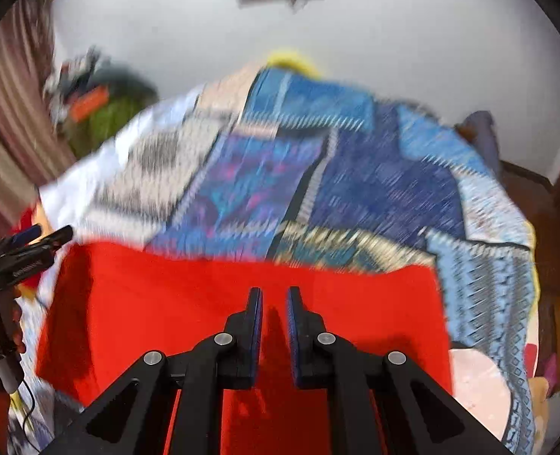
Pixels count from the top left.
* **the point at (281, 152) to the point at (375, 78) dist (inches):** 38
* **dist the point at (439, 123) to the point at (299, 144) (inches):** 13
* **greater camera distance (the point at (375, 78), the point at (439, 123)):** point at (375, 78)
* **Distance (the point at (278, 79), the point at (214, 363)) (inches):** 21
